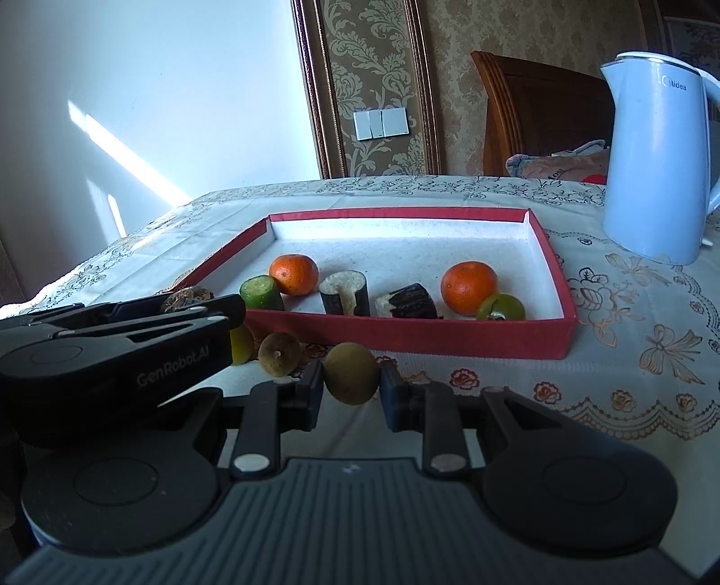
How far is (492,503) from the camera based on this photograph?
0.043 meters

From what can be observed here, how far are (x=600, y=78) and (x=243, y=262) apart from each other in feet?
6.772

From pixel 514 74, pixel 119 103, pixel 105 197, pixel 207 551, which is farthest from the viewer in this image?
pixel 514 74

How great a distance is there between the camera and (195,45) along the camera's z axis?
0.733 metres

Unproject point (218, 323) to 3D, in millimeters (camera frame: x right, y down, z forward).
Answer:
(-48, 14, 117)

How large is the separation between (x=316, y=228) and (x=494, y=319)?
0.261 metres

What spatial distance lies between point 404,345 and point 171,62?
1.049 m

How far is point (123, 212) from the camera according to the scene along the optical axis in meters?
0.882

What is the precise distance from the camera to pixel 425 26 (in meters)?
0.870

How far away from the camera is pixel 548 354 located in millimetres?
182

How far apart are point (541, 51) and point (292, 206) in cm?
140.2

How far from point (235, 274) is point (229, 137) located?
0.732 m

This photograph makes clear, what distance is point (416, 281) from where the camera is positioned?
289 mm

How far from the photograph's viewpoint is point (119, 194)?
33.57 inches

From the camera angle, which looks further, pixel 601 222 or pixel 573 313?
pixel 601 222

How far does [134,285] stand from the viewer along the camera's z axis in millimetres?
389

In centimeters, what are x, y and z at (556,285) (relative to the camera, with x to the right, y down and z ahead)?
(15.3, 0.1, 21.5)

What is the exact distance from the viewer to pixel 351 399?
0.433 ft

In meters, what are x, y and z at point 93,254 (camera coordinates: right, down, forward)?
(-0.867, -0.105, 0.893)

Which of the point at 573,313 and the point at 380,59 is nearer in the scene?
the point at 573,313

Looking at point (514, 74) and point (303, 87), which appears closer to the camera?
point (303, 87)

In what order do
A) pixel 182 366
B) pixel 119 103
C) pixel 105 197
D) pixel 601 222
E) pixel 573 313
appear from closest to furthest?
pixel 182 366 → pixel 573 313 → pixel 601 222 → pixel 119 103 → pixel 105 197

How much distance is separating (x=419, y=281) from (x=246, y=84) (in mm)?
881
